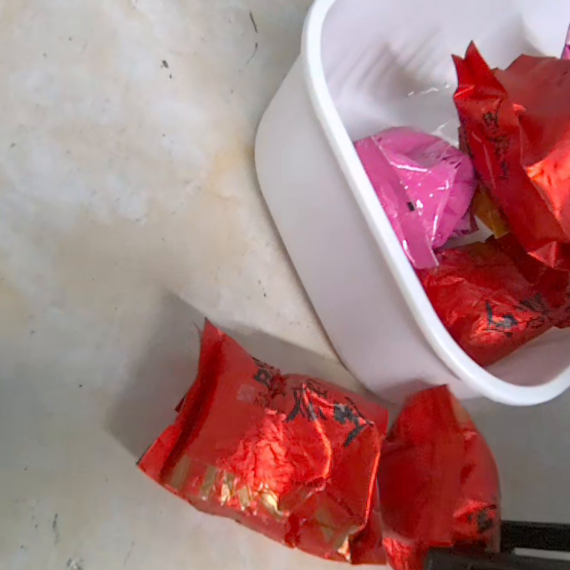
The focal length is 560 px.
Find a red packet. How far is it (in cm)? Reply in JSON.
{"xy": [267, 453], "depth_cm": 17.7}
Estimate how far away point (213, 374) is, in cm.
18.4
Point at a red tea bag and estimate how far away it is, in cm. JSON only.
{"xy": [496, 293], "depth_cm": 24.3}
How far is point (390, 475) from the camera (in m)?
0.202
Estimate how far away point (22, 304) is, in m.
0.186
